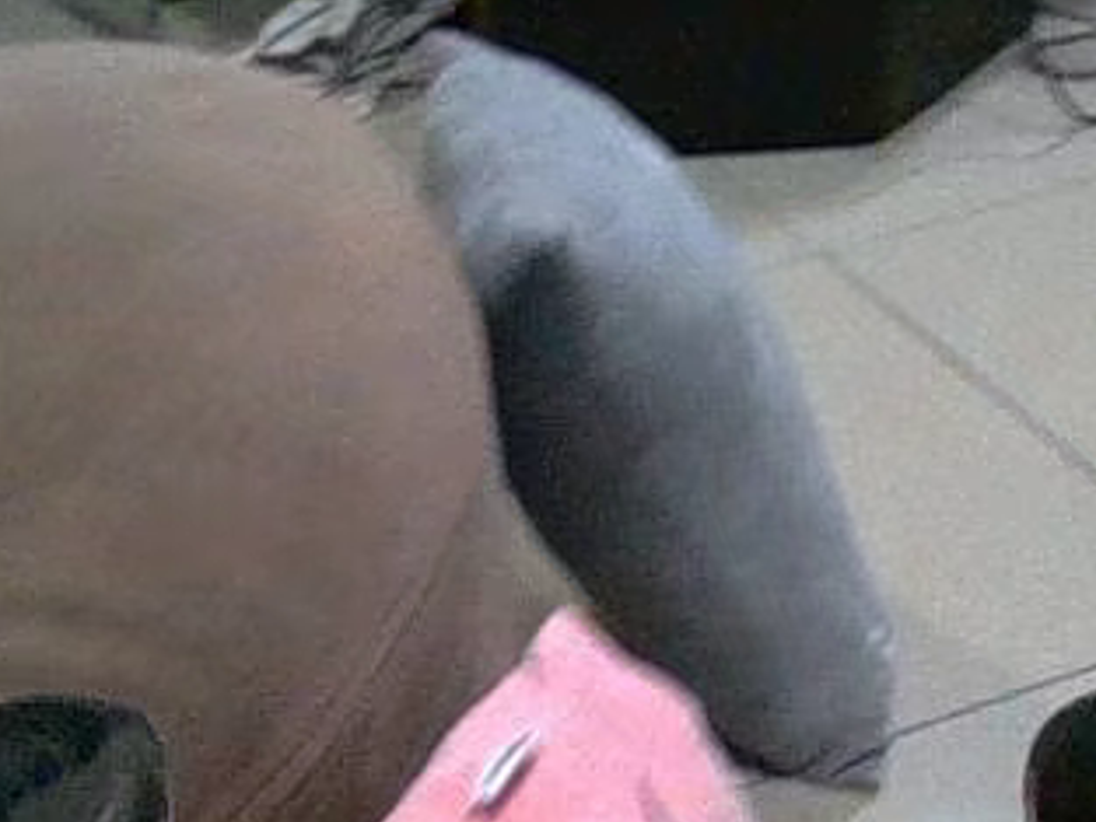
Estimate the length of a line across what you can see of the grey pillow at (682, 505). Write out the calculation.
Physical span: about 40.1 cm
Endpoints: (518, 58), (780, 771)
Span in pixels = sqrt((780 - 518)^2 + (771 - 58)^2) = 760 px
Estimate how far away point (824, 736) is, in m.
0.781
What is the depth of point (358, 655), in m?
0.411
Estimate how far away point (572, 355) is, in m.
0.608
